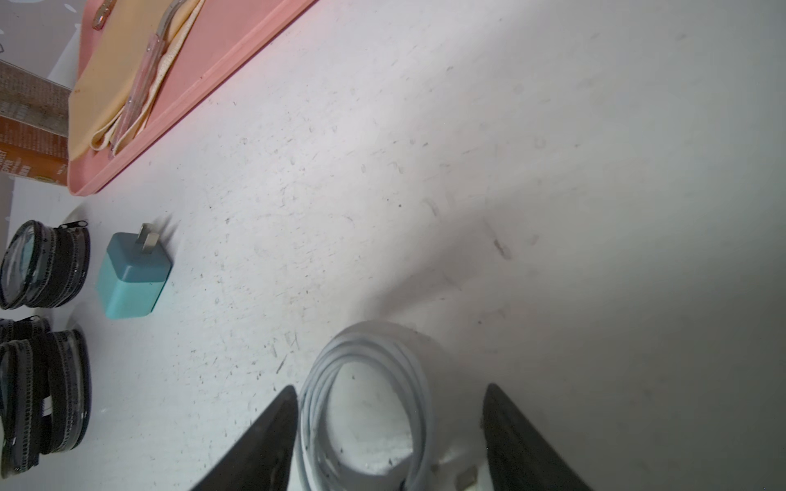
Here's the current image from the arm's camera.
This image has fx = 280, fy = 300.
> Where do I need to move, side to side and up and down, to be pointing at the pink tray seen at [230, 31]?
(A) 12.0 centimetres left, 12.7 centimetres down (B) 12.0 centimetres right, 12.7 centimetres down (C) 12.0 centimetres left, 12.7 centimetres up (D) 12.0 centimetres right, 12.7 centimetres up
C
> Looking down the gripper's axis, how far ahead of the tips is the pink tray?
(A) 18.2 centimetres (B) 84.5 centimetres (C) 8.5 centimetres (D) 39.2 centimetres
A
